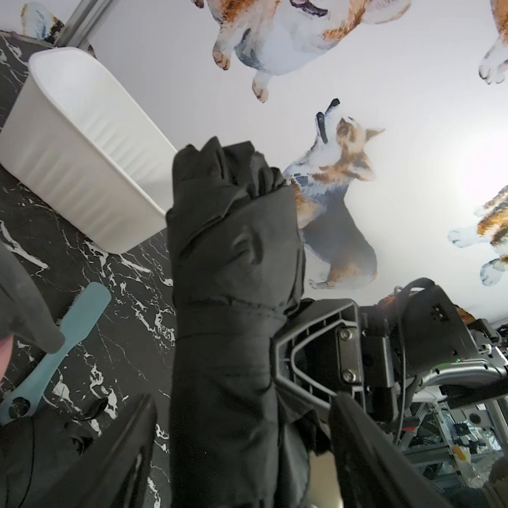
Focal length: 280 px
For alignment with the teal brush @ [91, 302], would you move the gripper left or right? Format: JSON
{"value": "left"}
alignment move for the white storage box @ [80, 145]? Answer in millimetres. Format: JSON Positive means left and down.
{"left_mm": 188, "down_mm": -40}
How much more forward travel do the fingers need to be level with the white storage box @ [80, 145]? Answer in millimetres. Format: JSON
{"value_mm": 277}
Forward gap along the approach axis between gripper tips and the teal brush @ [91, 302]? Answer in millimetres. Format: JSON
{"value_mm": 229}
